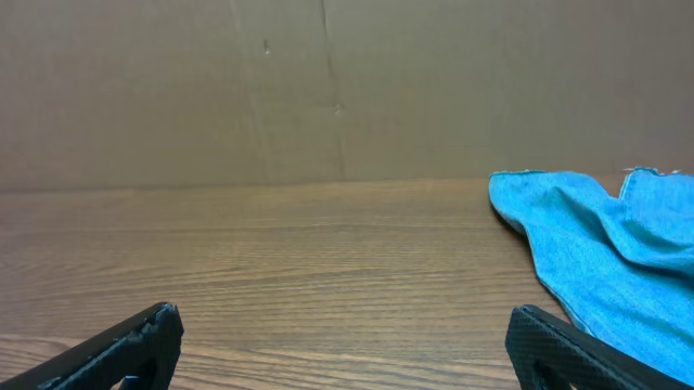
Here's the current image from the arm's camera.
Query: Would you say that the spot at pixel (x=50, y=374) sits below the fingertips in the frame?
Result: yes
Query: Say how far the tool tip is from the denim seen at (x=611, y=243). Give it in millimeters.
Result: roughly 386 millimeters
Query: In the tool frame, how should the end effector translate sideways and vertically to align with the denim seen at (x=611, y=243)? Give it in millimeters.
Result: right by 276 millimeters and down by 126 millimeters
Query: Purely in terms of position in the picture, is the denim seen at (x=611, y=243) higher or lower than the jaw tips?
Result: higher
